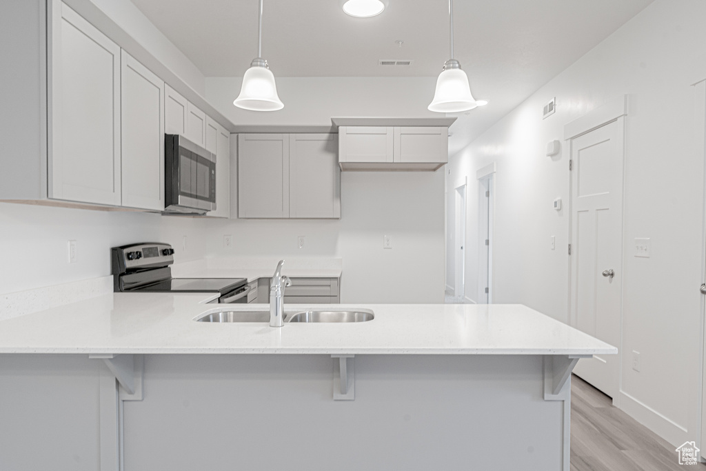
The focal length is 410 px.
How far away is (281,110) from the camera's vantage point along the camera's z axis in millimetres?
3973

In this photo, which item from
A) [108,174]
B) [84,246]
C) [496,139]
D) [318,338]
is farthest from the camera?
[496,139]

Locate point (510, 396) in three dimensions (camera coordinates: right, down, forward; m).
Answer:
(0.60, 0.62, 1.58)

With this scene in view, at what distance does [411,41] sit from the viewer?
10.6 ft

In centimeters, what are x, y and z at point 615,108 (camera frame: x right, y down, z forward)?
(191, -92, 300)

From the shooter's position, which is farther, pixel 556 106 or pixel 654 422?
pixel 556 106

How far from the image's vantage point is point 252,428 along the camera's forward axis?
1.57m

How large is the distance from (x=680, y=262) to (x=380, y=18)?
2.45 metres

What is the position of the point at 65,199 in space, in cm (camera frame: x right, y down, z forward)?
(-115, -14, 165)

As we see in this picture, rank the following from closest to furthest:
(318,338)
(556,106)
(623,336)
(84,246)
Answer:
(318,338)
(84,246)
(623,336)
(556,106)

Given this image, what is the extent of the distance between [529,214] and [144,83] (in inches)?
157

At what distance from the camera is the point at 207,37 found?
3.19 m

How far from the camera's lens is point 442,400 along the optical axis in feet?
5.17

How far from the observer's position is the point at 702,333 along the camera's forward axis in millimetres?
2260

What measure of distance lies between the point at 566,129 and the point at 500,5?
153 centimetres

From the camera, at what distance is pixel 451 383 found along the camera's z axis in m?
1.58

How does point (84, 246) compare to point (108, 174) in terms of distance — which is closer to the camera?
point (108, 174)

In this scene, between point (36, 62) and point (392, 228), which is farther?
point (392, 228)

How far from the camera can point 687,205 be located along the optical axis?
236cm

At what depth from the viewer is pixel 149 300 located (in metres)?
2.25

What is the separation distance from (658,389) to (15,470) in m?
3.35

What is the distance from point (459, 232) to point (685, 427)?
596 cm

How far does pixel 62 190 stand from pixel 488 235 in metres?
5.92
